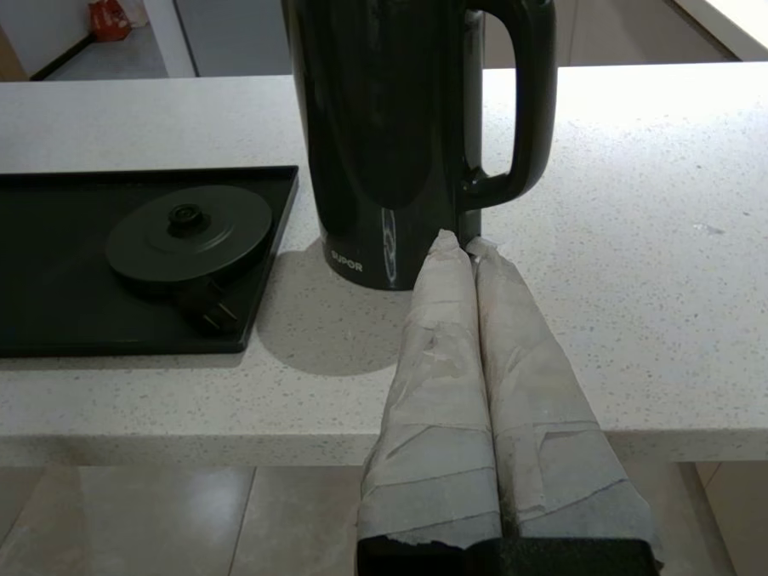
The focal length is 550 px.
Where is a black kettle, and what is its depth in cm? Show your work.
Position in the image: (398, 128)
Opposite edges: (306, 145), (549, 145)
Size in the image = 549 − 306 = 243 px
Real size ≈ 16.3 cm
Depth = focal length × real size ÷ size in the image = 550 × 16.3 ÷ 243 = 36.9 cm
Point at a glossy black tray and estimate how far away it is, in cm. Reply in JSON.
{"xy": [32, 280], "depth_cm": 45.3}
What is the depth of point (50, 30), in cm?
312.8
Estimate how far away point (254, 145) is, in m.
0.599
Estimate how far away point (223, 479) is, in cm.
126.0
